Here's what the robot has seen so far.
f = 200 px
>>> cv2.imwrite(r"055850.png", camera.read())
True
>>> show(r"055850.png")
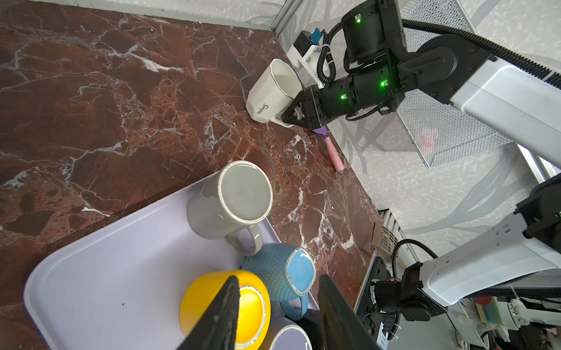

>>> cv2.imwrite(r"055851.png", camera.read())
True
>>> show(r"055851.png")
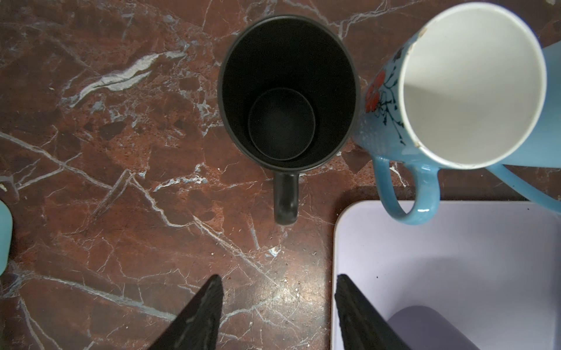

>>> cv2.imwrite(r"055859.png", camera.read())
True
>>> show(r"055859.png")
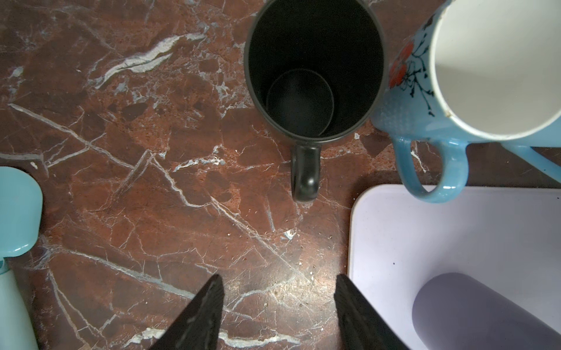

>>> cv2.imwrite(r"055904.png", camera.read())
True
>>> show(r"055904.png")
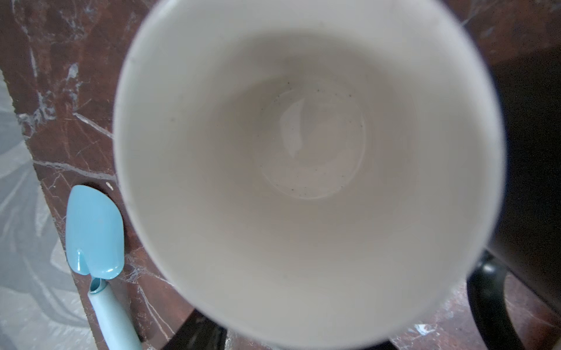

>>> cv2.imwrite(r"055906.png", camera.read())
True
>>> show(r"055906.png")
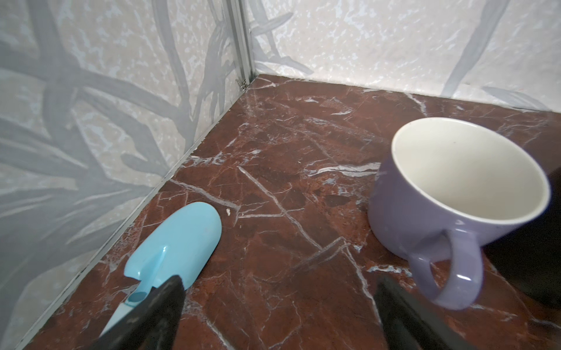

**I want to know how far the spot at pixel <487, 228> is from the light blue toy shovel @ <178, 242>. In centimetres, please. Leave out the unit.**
23

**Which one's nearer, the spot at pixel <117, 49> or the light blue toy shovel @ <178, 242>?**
light blue toy shovel @ <178, 242>

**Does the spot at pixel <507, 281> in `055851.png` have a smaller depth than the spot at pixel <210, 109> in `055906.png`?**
yes

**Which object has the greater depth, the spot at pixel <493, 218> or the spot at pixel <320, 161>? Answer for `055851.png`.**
spot at pixel <493, 218>

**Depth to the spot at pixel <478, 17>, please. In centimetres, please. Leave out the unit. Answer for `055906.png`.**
27

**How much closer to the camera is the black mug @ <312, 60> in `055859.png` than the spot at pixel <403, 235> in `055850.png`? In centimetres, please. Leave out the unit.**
54

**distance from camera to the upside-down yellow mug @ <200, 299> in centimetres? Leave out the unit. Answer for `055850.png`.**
22

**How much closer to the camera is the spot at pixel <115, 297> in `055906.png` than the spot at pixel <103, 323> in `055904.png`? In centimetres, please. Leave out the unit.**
3

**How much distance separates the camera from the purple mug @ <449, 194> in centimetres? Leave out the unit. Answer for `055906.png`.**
18

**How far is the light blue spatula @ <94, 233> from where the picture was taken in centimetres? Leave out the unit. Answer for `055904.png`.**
18

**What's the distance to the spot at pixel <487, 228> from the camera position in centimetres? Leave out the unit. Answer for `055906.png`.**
11

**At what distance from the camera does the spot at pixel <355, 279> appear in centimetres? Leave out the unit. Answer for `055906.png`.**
17

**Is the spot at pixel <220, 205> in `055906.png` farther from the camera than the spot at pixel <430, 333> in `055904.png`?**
yes

